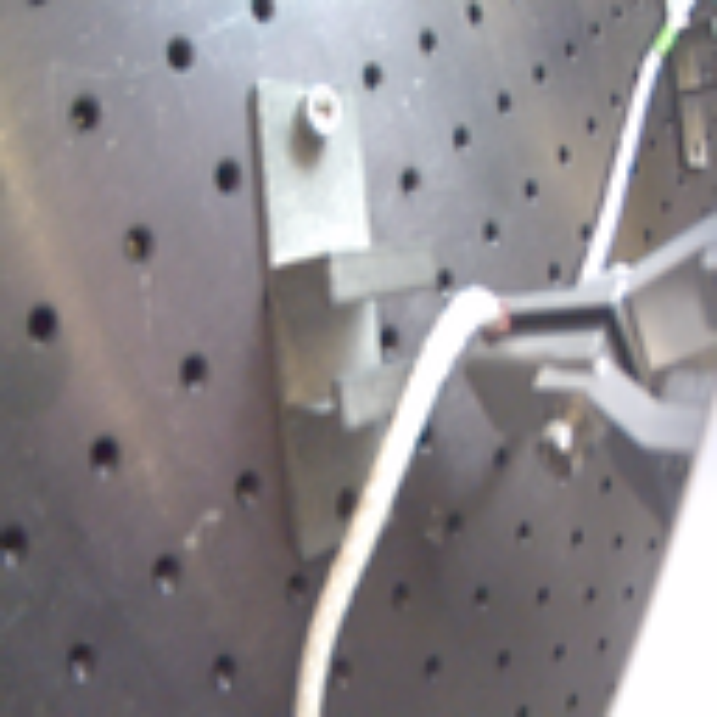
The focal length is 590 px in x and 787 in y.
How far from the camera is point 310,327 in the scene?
13.8 centimetres

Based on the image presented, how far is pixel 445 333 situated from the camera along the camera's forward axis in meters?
0.12

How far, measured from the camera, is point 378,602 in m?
0.16

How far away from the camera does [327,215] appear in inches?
5.55

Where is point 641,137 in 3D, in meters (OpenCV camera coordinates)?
(0.127, -0.077, 0.241)

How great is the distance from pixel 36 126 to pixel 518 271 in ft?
0.47

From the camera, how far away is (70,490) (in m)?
0.11

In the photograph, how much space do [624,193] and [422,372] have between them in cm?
15.8

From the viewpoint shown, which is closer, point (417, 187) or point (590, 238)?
point (417, 187)

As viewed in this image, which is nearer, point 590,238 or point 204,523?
point 204,523

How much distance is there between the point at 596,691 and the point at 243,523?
7.12 inches

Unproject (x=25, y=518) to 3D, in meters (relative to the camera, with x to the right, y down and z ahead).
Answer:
(-0.068, 0.023, 0.103)

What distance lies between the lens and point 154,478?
12.0cm

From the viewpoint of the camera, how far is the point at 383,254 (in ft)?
0.40

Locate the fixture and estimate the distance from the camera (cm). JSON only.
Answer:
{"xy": [322, 238], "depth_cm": 14.0}

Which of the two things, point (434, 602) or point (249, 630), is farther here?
point (434, 602)

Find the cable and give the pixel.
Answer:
(378, 478)

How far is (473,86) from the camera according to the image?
0.17m

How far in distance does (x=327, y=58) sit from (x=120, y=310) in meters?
0.07
